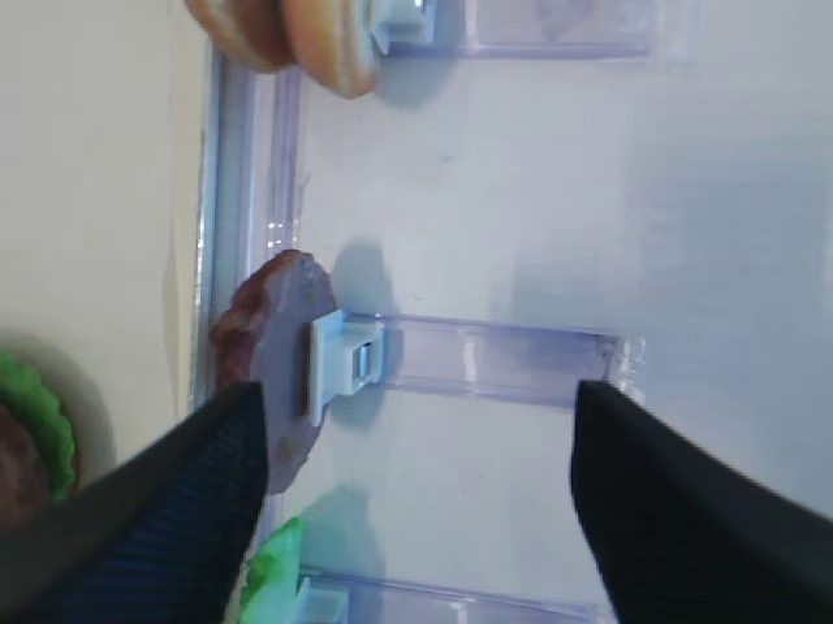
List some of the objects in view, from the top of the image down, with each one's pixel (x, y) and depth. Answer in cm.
bread bun: [251, 33], 21.2 cm
bread bun: [332, 40], 20.8 cm
clear plastic tray: [257, 180], 29.7 cm
brown meat patty: [263, 336], 21.0 cm
brown meat patty: [24, 482], 28.3 cm

